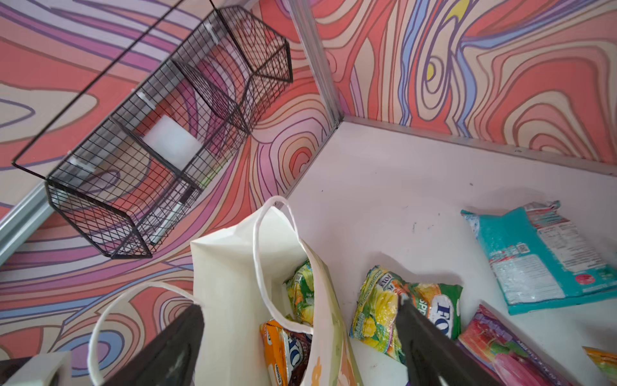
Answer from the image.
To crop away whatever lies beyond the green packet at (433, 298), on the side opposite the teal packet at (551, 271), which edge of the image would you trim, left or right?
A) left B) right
A) left

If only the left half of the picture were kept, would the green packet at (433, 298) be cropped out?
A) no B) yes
B) yes

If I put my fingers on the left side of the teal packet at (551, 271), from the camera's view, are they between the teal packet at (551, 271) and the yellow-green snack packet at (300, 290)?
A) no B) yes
B) yes

